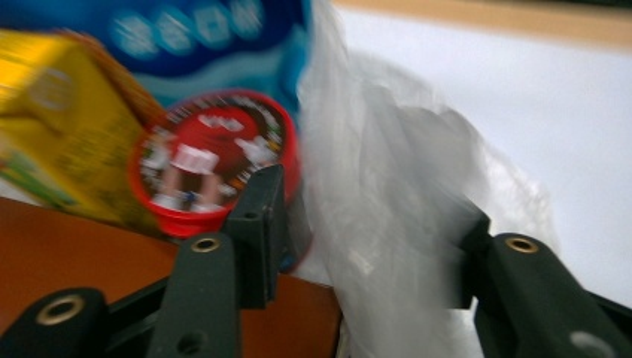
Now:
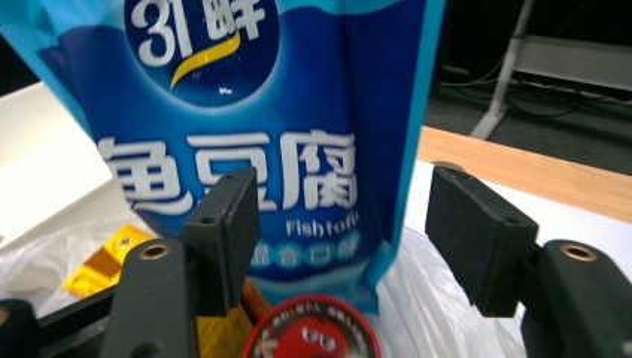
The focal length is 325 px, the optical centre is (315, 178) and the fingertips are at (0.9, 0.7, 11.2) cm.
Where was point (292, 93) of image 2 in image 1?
out of view
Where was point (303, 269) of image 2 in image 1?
[198, 52]
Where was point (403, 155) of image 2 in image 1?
out of view
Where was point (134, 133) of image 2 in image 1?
out of view
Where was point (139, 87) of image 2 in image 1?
out of view
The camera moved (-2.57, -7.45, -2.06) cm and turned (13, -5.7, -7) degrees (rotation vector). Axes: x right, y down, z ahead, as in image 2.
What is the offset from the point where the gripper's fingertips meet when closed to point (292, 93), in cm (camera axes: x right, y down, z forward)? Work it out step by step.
Match in image 1: out of view, so can't triangulate
Depth: about 12.4 cm
Right of the camera = (x - centre x) * depth / focal length = (292 - 315) * 12.4 / 325 = -0.9 cm
Down from the camera = (y - centre y) * depth / focal length = (93 - 178) * 12.4 / 325 = -3.2 cm
Offset = (right, down, depth) - fingertips = (-0.9, -3.2, 12.4) - (0.9, 0.7, 11.2) = (-1.8, -3.9, 1.2) cm
Would the fingertips close on that exact spot? no
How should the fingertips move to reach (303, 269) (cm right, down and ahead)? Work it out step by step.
Match in image 1: (198, 52)
Lens distortion: small
Without the rotation = (198, 52) rotated by (-13, 5.7, 7) degrees = (250, 123)
Disparity in y = 123 - 269 = -146 px
Pixels from centre = 123 - 178 = -55 px
Depth = (focal length * move down - pixels from centre * move ahead) / disparity = (325 * (-7.45) - (-55) * (-2.06)) / (-146) = (-2421.25 - 113.3) / (-146) = -2534.55 / (-146) = 17.4 cm
Right of the camera = (x - centre x) * depth / focal length = (303 - 315) * 17.4 / 325 = -0.6 cm
Down from the camera = (y - centre y) * depth / focal length = (269 - 178) * 17.4 / 325 = 4.9 cm
Offset = (right, down, depth) - fingertips = (-0.6, 4.9, 17.4) - (0.9, 0.7, 11.2) = (-1.5, 4.2, 6.2) cm
Would the fingertips close on that exact spot? no
